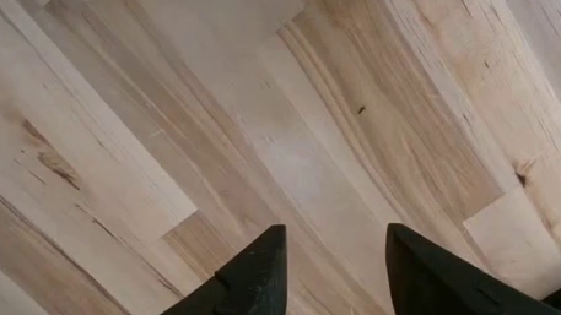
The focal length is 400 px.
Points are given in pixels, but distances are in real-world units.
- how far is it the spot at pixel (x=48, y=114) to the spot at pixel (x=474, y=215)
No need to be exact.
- approximately 28 cm
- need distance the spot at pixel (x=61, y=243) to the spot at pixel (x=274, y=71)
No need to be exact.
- approximately 18 cm
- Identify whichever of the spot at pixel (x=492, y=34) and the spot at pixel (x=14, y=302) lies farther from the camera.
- the spot at pixel (x=14, y=302)
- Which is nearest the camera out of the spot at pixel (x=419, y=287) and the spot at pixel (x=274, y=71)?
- the spot at pixel (x=419, y=287)
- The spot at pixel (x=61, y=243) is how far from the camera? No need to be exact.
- approximately 26 cm
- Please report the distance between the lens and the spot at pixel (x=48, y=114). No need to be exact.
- approximately 25 cm
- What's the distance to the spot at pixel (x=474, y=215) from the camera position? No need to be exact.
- approximately 26 cm
